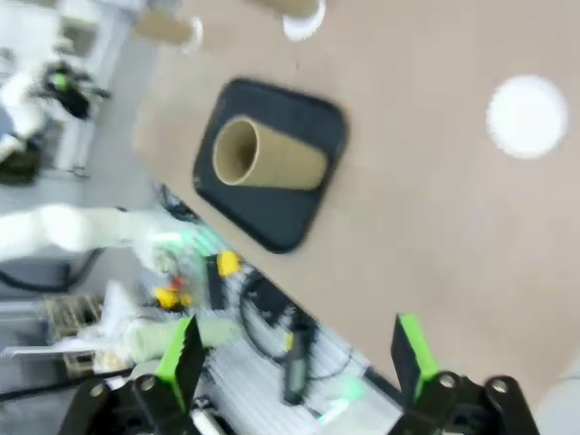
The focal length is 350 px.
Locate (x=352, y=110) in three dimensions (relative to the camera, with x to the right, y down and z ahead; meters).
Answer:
(0.095, -0.162, 0.517)

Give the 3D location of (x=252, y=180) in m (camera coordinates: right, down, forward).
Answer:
(-0.046, -0.046, 0.437)

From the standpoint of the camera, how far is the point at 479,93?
391mm

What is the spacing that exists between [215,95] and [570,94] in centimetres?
67.5

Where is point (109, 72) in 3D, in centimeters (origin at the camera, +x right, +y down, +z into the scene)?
(-211.1, -170.2, 354.3)

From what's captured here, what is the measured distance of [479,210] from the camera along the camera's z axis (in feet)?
1.28

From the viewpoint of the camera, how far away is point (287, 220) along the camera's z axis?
587 millimetres

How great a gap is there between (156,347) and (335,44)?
0.69 meters

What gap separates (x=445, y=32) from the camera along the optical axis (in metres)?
0.42

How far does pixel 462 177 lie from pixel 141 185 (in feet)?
9.04

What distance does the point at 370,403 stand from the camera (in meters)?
0.59

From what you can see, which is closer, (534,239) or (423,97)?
(534,239)

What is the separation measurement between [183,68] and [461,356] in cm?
88.3

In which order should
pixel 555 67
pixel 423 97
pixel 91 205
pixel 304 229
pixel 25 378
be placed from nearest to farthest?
1. pixel 555 67
2. pixel 423 97
3. pixel 304 229
4. pixel 25 378
5. pixel 91 205

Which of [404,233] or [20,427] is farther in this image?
[20,427]

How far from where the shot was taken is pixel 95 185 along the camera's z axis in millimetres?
3541

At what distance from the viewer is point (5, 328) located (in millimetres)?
2869

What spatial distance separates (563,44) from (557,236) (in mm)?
242

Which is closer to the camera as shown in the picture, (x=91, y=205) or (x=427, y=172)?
(x=427, y=172)

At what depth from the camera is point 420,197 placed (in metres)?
0.44

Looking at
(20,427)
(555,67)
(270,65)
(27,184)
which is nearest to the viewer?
(555,67)

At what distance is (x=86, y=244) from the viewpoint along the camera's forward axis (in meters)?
0.80

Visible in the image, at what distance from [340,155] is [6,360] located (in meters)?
3.59
